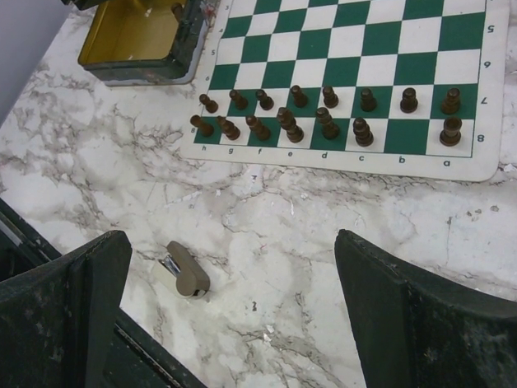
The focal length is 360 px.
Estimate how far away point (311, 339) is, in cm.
32.6
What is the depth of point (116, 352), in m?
0.408
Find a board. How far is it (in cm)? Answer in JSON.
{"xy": [388, 42], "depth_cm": 37.6}
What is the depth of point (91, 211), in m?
0.488
